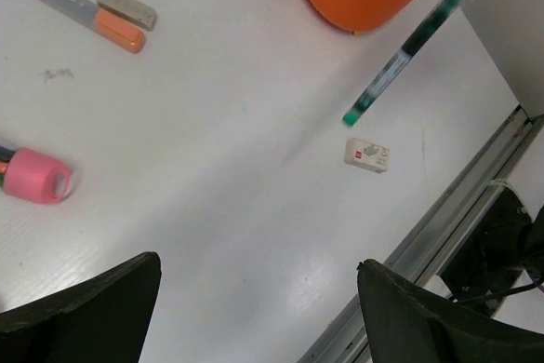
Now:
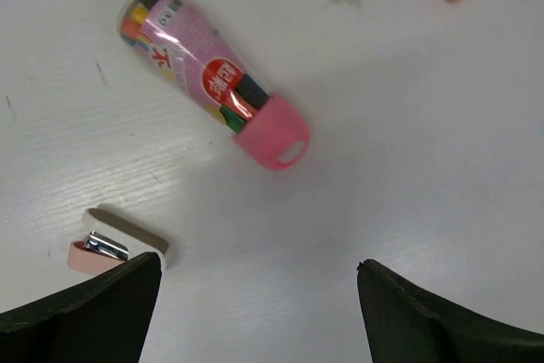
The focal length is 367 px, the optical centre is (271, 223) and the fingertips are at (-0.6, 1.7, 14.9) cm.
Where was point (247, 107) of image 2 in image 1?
[0, 164]
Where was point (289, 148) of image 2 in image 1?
[54, 183]
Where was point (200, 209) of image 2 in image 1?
[7, 259]
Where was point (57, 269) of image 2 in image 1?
out of view
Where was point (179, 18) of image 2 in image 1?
out of view
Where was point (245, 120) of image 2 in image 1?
[3, 173]
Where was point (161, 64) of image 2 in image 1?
out of view
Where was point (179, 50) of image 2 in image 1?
out of view
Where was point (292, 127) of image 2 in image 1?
[43, 165]
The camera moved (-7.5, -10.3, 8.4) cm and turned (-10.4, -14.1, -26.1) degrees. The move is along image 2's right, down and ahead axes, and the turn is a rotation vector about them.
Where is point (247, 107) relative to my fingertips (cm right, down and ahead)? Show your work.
In image 1: (0, 164)
Lens distortion: small
Corrected for the turn = (0, 164) rotated by (10.4, 14.1, 26.1) degrees = (167, 17)
Parallax in y = 17 - 107 = -90 px
Pixels from centre = 17 - 223 = -206 px
Depth = (focal length × move down - pixels from centre × move ahead) / parallax = (367 × (-10.3) - (-206) × 8.4) / (-90) = (-3780.1 - (-1730.4)) / (-90) = -2049.7 / (-90) = 22.8 cm
Right of the camera = (x - centre x) × depth / focal length = (247 - 271) × 22.8 / 367 = -1.5 cm
Down from the camera = (y - centre y) × depth / focal length = (107 - 223) × 22.8 / 367 = -7.2 cm
Offset = (right, down, depth) - fingertips = (-1.5, -7.2, 22.8) - (-0.6, 1.7, 14.9) = (-0.9, -8.9, 7.9) cm
Between the fingers? no
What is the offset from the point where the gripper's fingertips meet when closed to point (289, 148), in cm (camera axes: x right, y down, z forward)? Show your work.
In image 1: (54, 183)
Lens distortion: small
Corrected for the turn = (54, 183) rotated by (10.4, 14.1, 26.1) degrees = (202, 53)
Parallax in y = 53 - 148 = -95 px
Pixels from centre = 53 - 223 = -170 px
Depth = (focal length × move down - pixels from centre × move ahead) / parallax = (367 × (-10.3) - (-170) × 8.4) / (-95) = (-3780.1 - (-1428)) / (-95) = -2352.1 / (-95) = 24.8 cm
Right of the camera = (x - centre x) × depth / focal length = (289 - 271) × 24.8 / 367 = 1.2 cm
Down from the camera = (y - centre y) × depth / focal length = (148 - 223) × 24.8 / 367 = -5.1 cm
Offset = (right, down, depth) - fingertips = (1.2, -5.1, 24.8) - (-0.6, 1.7, 14.9) = (1.8, -6.8, 9.9) cm
Between the fingers? no
